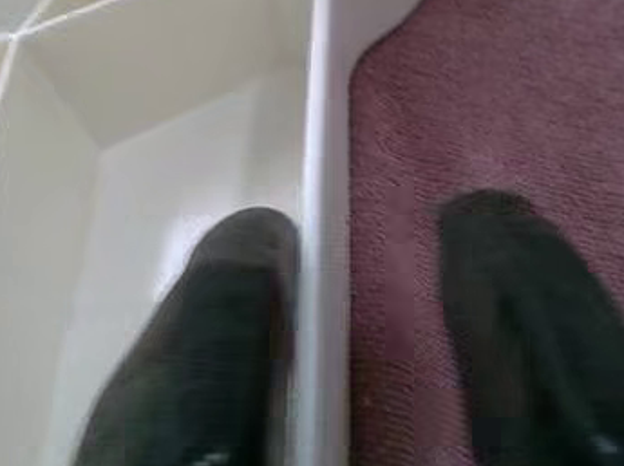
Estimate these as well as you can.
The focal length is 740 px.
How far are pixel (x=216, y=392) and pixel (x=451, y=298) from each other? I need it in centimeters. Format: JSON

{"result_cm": 3.3}

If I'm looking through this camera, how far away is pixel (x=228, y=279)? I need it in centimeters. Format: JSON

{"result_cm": 7.8}

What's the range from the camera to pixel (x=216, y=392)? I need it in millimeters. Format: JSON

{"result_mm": 63}

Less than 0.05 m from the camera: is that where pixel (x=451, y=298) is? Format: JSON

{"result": false}

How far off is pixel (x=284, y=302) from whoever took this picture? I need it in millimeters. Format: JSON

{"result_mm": 78}

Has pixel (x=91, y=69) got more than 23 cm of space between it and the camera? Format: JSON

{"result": false}

